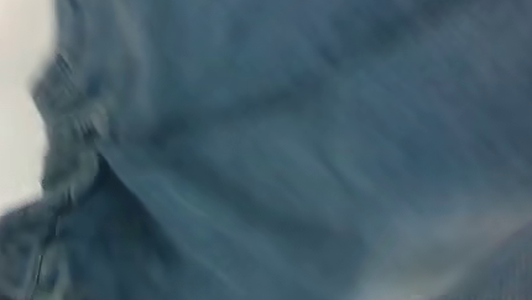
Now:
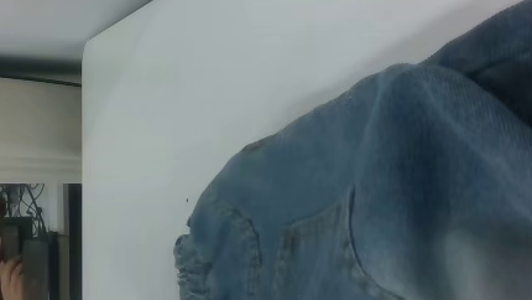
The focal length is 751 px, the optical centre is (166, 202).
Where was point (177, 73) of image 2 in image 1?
out of view
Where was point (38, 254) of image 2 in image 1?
out of view
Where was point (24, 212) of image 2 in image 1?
out of view
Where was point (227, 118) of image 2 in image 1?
out of view
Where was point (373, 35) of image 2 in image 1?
out of view
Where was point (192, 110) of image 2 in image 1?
out of view
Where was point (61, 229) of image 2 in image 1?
out of view
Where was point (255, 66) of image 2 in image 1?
out of view
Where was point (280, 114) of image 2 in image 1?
out of view
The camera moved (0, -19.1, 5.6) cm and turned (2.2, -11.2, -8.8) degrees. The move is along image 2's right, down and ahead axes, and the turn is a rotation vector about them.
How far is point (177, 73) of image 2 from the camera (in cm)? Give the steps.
Match in image 1: out of view, so can't triangulate
Depth: about 62.1 cm
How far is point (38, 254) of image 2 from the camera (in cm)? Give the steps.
Match in image 1: out of view, so can't triangulate
Depth: about 179.6 cm
